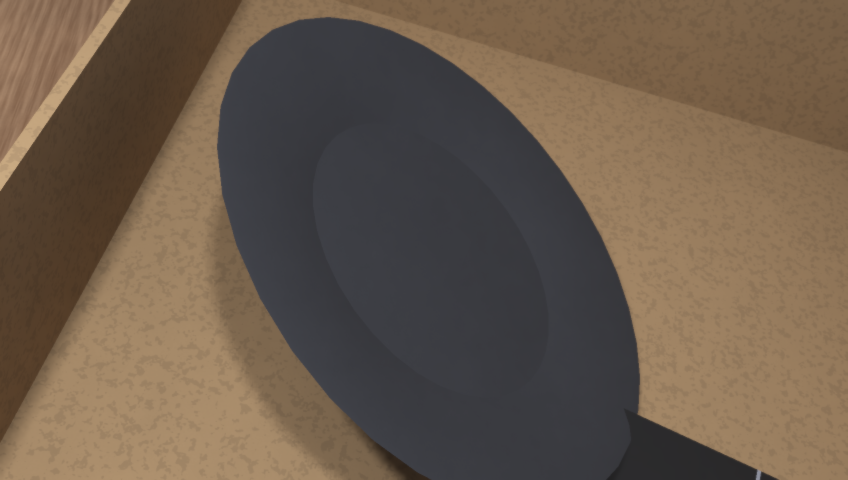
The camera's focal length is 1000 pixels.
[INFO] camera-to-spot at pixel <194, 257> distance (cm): 45.8
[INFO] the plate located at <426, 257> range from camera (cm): 42.0
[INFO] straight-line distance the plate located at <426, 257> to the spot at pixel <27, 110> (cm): 22.6
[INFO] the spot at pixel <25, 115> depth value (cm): 49.6
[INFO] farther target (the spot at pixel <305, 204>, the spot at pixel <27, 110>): spot at pixel <27, 110>
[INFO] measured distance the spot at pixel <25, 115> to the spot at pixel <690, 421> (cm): 35.4
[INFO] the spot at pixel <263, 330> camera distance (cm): 44.0
